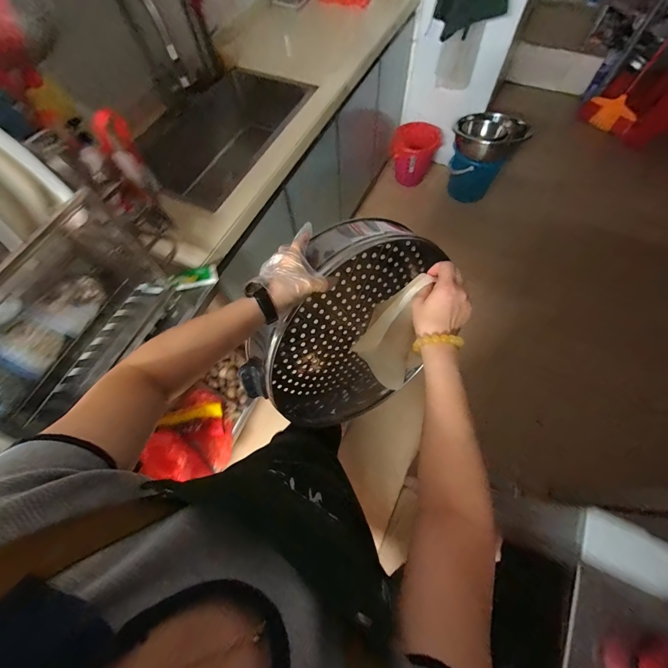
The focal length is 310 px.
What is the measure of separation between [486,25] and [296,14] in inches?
32.88

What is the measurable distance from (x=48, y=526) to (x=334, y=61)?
6.566 ft

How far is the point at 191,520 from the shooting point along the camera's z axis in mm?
243

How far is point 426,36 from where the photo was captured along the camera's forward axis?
1.48 meters

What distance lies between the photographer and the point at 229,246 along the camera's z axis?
88.6 cm

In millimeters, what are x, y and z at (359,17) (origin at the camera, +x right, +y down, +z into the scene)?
(118, -1465, 1427)

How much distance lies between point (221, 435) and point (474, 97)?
208.1 centimetres

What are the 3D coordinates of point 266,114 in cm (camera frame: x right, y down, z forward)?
(-28.9, -95.4, 134.0)

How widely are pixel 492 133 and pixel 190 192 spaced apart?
1.55m

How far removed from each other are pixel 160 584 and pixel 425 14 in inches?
84.46

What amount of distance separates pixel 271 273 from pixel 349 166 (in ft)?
5.14

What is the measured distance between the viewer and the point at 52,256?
52.4 cm

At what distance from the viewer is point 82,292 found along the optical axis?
0.62 metres

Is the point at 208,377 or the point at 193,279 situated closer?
the point at 193,279

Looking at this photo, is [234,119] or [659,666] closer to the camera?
[659,666]

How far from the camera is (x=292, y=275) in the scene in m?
0.47

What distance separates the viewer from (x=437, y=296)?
413 mm

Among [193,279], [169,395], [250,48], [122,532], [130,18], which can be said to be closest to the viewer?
[122,532]

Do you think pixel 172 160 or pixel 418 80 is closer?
pixel 172 160

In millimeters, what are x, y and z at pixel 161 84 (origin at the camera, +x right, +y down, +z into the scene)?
(-593, -859, 1061)

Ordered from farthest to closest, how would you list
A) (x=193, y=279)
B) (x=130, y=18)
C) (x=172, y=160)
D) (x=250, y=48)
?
(x=250, y=48) → (x=172, y=160) → (x=130, y=18) → (x=193, y=279)

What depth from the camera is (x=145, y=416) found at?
364mm

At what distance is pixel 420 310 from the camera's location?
42.3cm
